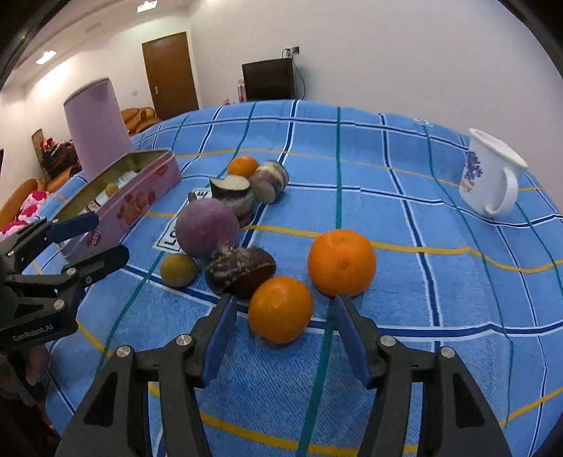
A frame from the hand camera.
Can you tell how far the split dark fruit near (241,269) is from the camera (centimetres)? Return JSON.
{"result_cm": 12}
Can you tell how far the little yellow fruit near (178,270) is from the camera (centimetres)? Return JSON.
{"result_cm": 15}
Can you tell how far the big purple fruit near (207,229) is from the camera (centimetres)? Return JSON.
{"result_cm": 14}
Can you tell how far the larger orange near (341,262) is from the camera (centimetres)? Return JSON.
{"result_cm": 13}
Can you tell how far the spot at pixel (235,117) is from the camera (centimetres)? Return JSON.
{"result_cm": 34}
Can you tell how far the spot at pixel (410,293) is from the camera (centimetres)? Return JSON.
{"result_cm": 14}
